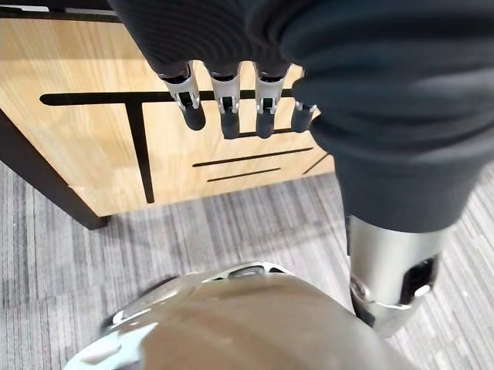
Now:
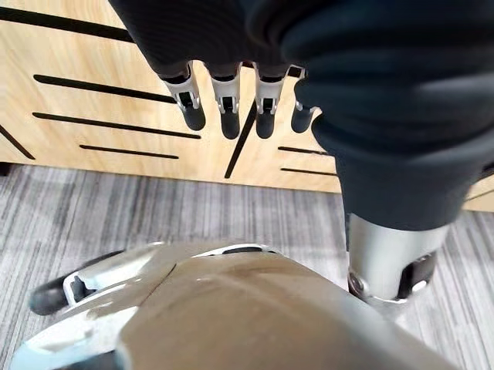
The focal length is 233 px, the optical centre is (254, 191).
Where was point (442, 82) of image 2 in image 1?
on the gripper
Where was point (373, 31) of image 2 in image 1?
on the gripper
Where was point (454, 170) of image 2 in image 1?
on the gripper
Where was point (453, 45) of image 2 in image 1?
on the gripper
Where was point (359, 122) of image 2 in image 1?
on the gripper
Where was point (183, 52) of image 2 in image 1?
on the gripper
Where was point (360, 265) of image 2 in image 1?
on the gripper
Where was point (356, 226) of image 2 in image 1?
on the gripper
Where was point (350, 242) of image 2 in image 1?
on the gripper
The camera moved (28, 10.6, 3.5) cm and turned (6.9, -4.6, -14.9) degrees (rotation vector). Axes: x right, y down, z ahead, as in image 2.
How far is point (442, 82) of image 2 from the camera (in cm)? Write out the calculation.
Match in image 1: it moves with the camera, so can't triangulate
Depth by eye ≈ 4.1 cm
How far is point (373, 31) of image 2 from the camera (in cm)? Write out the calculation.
Match in image 1: it moves with the camera, so can't triangulate
Depth by eye ≈ 4.0 cm
